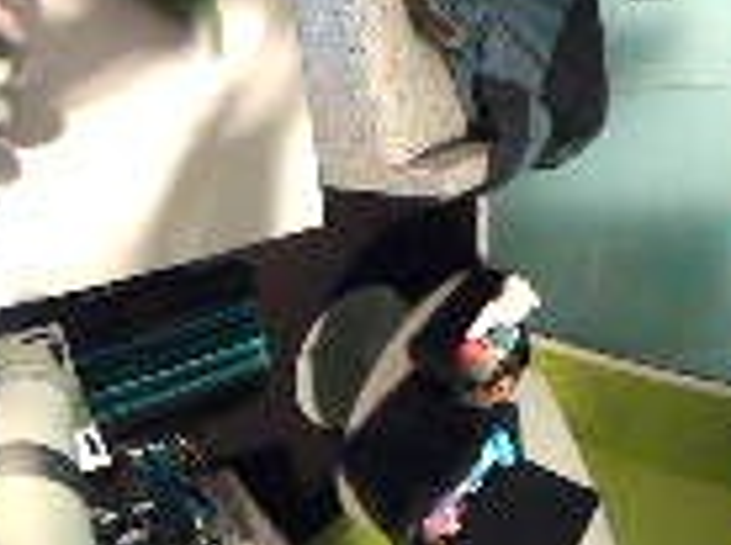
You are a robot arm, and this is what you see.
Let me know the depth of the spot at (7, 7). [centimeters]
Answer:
19.8cm
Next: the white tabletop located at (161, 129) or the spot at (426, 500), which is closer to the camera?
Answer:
the white tabletop located at (161, 129)
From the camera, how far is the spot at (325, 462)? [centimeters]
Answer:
176.0cm
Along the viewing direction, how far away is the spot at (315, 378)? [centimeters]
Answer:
157.0cm
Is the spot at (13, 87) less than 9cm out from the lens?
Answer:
no
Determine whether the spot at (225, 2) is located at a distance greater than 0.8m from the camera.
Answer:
no
